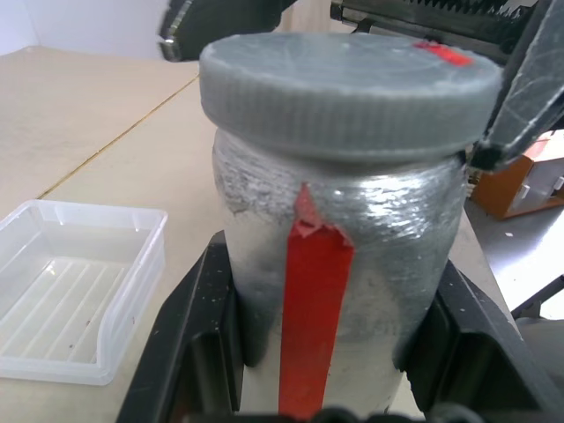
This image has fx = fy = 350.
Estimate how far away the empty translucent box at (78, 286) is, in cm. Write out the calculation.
Actual span ≈ 11.3 cm
Edge pixels: (70, 383), (85, 203)
Span in pixels = √((85 − 70)² + (383 − 203)²) = 181 px
Distance from the camera = focal length × actual span ÷ span in pixels = 350 × 11.3 ÷ 181 = 21.9 cm
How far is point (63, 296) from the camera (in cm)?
22.2
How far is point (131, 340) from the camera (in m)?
0.204
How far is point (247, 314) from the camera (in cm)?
6.8
